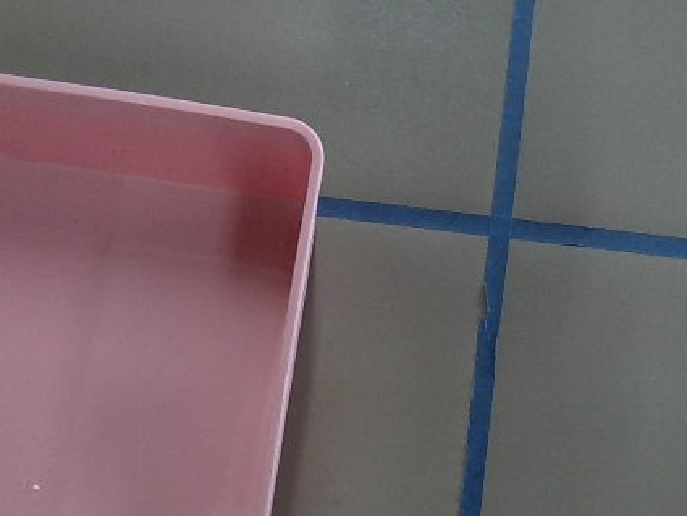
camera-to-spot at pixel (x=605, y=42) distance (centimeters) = 37.6
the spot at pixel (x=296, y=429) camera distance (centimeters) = 35.9
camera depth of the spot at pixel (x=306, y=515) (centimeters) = 35.4
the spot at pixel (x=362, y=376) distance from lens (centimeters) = 36.1
